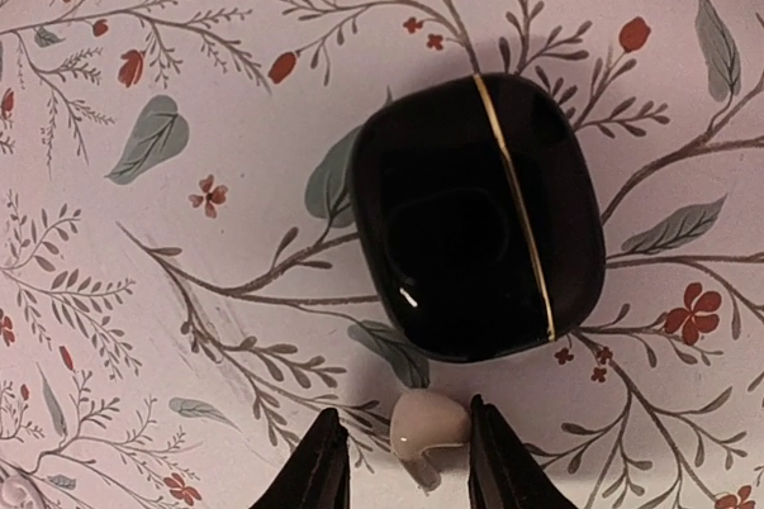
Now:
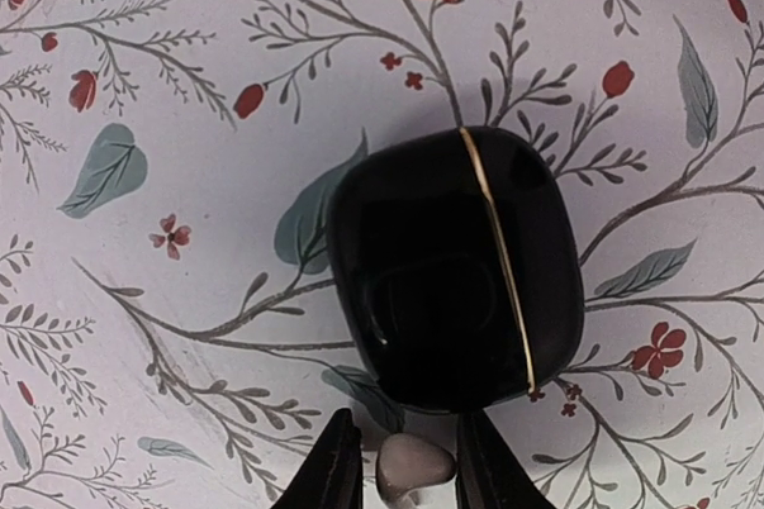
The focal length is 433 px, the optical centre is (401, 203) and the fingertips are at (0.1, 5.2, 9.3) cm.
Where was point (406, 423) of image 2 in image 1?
[430, 379]
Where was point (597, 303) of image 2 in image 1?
[624, 259]
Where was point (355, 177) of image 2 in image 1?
[373, 123]
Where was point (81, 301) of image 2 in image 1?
[123, 264]
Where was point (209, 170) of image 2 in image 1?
[246, 132]
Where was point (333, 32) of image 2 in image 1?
[359, 2]
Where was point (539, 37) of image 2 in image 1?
out of view
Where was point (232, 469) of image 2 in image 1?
[258, 430]
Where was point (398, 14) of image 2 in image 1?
out of view
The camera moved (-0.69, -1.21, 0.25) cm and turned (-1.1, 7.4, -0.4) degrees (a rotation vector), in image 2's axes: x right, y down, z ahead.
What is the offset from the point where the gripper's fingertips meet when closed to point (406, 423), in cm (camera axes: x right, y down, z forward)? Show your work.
In image 1: (430, 379)
Lens distortion: too large to triangulate
Estimated depth ~ 9.5 cm
Right of the camera ~ 0.1 cm
Down from the camera ~ 5.3 cm
Offset = (right, down, depth) - fingertips = (0.1, 5.3, 9.5) - (0.1, 5.2, 9.3) = (0.0, 0.1, 0.2) cm
If I closed now, would that point be between the fingertips? yes
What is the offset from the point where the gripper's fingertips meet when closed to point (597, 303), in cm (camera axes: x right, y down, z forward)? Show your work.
In image 1: (624, 259)
Lens distortion: noticeable, but triangulation still works here
Without the rotation = (624, 259) rotated by (1.1, -7.4, 0.4) degrees = (557, 249)
Shift in y = 249 - 303 = -54 px
Pixels from centre = 249 - 203 = 46 px
Depth = (focal length * move down - pixels from centre * move ahead) / shift = (433 * (-1.21) - 46 * 0.25) / (-54) = (-523.93 - 11.5) / (-54) = -535.43 / (-54) = 9.9 cm
Right of the camera ~ 4.9 cm
Down from the camera ~ 2.5 cm
Offset = (right, down, depth) - fingertips = (4.9, 2.5, 9.9) - (0.1, 5.2, 9.3) = (4.8, -2.7, 0.6) cm
If I closed now, would that point be between the fingertips? no
